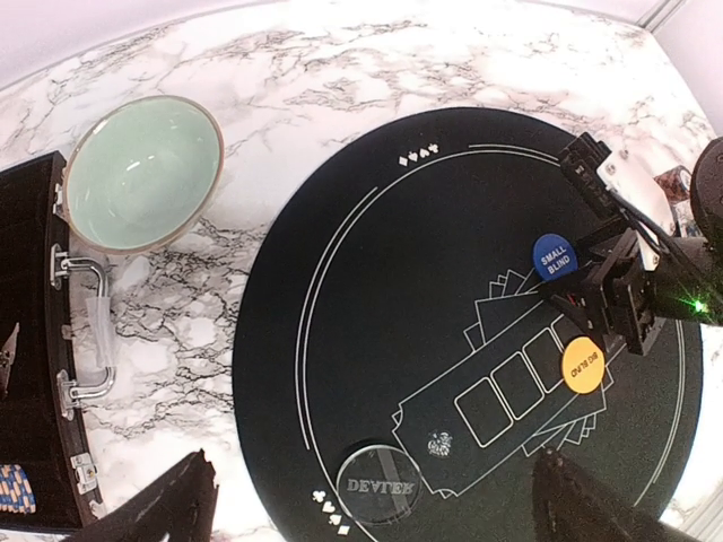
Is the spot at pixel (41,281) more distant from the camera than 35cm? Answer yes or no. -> No
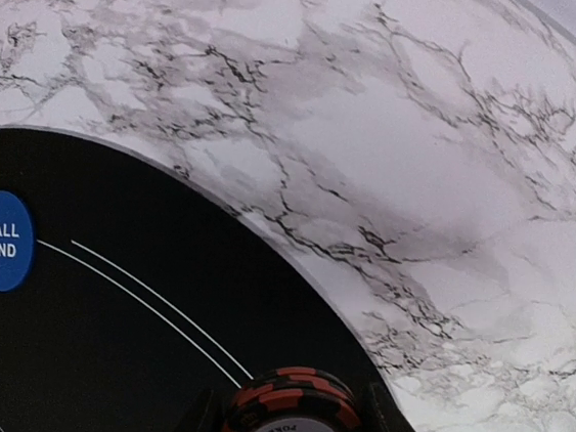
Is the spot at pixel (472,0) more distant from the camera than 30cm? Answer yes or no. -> No
